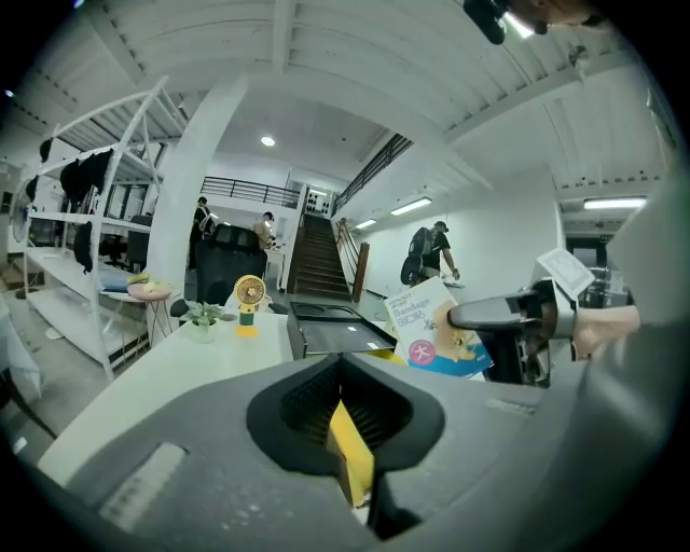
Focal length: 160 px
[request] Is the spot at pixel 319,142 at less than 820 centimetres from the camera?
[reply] yes
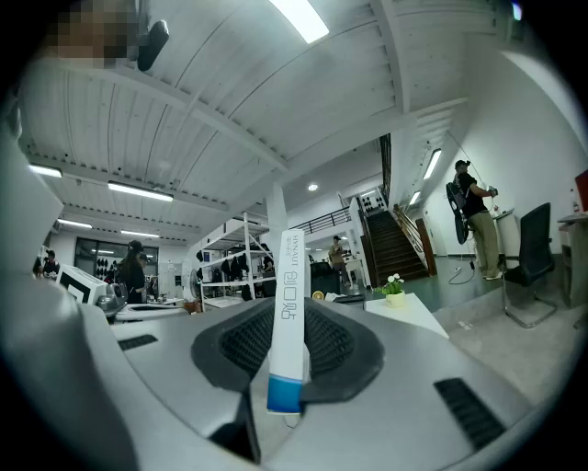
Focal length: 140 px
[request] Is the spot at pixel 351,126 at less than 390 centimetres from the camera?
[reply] yes
